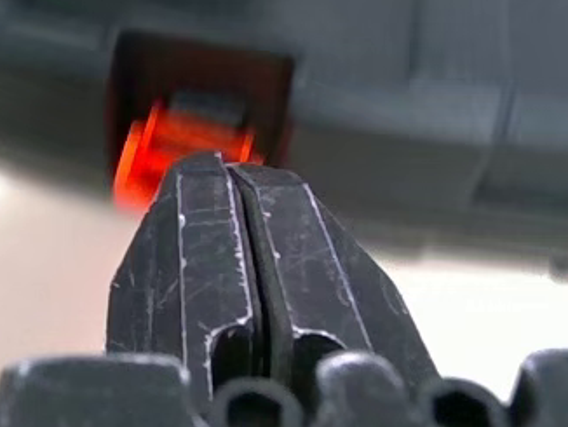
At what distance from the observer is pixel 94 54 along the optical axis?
0.411 feet

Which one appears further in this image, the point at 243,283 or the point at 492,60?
the point at 492,60

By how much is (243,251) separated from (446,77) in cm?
7.0

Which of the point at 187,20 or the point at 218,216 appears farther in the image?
the point at 187,20

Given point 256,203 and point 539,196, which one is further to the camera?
point 539,196

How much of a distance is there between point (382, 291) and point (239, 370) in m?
0.016

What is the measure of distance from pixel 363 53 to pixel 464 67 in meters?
0.018

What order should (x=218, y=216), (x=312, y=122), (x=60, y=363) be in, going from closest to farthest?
1. (x=60, y=363)
2. (x=218, y=216)
3. (x=312, y=122)

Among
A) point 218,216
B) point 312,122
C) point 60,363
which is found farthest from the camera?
point 312,122

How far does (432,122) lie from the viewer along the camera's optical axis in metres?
0.126

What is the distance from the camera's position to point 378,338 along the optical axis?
65 millimetres

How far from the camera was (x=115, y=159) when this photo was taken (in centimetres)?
14.9

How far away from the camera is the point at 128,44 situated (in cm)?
12.8

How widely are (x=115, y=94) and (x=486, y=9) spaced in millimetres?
73

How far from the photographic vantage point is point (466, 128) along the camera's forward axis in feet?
0.416

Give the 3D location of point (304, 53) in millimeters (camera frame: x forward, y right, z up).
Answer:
(127, 4, 29)

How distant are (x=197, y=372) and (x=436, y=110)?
3.19 inches

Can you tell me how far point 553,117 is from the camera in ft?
0.416

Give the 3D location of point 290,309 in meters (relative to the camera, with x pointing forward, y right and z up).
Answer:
(0.066, 0.000, -0.009)

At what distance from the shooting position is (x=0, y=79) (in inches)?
5.22

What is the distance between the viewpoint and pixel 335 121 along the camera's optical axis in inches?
4.96

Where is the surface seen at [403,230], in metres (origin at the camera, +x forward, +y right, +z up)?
(0.152, 0.025, -0.003)

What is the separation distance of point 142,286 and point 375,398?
0.085 ft
